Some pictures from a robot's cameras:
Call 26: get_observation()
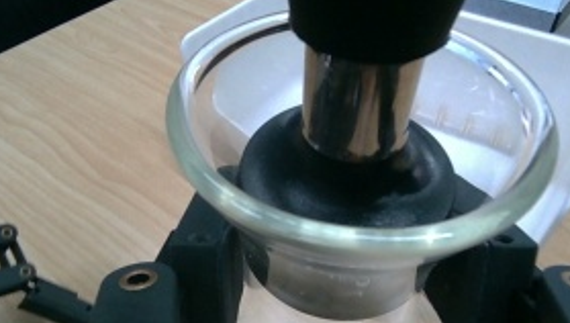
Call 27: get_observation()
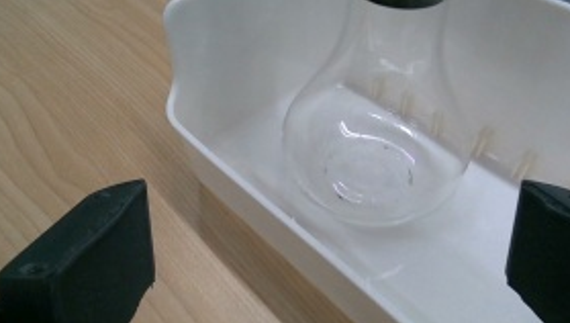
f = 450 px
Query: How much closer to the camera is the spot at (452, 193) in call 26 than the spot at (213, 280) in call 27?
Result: 13.3 centimeters
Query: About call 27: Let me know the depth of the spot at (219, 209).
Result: 23.2 centimeters
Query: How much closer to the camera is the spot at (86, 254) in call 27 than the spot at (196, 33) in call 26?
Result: 21.7 centimeters
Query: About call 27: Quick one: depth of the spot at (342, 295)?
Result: 16.6 centimeters
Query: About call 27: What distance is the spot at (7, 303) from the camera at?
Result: 6.3 centimeters
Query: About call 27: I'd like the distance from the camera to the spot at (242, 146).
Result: 25.7 centimeters
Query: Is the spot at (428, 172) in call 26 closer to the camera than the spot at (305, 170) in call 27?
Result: yes
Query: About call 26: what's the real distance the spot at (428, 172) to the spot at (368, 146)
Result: 1.2 centimeters
